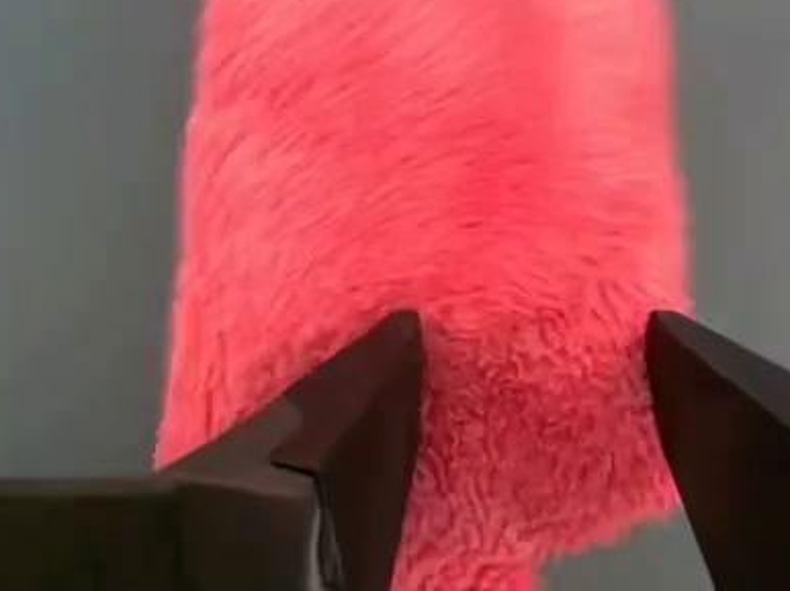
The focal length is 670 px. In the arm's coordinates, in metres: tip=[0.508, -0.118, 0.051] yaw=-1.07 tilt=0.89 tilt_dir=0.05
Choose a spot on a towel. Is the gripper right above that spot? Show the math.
Towel: pixel (432, 174)
Where the gripper would land: (533, 345)
Error right in the picture ≈ -0.019 m
Error up in the picture ≈ 0.028 m
Picture right, in the arm's axes = (cos(yaw), sin(yaw)) = (cos(-1.07), sin(-1.07)) = (0.480, -0.877)
Picture up, in the arm's axes = (-sin(yaw), cos(yaw)) = (0.877, 0.480)
Move = error right · picture right + error up · picture up = -0.019 · (0.480, -0.877) + 0.028 · (0.877, 0.480) = (0.015, 0.030) m
New position = tip + move = (0.508, -0.118) + (0.015, 0.030) = (0.523, -0.088) m
Distance to move = √(0.015² + 0.030²) = 0.034 m
Lined up (within 0.02 m)? 0.034 ≥ 0.02, so no
